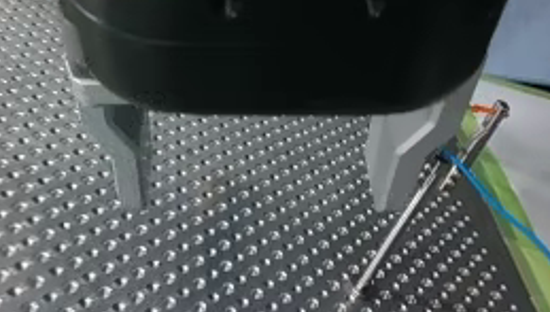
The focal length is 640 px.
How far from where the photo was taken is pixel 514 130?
0.791 metres

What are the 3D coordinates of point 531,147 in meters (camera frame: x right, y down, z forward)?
(0.292, -0.010, 0.772)

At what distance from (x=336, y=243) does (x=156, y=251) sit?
0.146 meters

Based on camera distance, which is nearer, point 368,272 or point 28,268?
point 28,268

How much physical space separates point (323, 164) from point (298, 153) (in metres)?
0.024

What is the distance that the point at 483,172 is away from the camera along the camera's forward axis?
26.31 inches

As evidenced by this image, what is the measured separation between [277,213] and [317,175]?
79 mm

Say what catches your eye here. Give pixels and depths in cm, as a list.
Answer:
- thin post [389,238]: 43.5 cm

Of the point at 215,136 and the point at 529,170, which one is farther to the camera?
the point at 529,170

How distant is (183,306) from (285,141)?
232 millimetres

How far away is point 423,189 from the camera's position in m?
0.407

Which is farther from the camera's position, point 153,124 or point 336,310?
point 153,124

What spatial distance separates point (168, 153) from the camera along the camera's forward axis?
511mm

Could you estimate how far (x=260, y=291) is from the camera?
430mm

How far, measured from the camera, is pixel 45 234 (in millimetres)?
402

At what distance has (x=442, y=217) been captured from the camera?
57.9 centimetres

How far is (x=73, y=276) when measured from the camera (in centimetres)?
38.1

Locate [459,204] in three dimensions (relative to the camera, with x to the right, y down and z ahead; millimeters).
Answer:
(167, 44, 605)
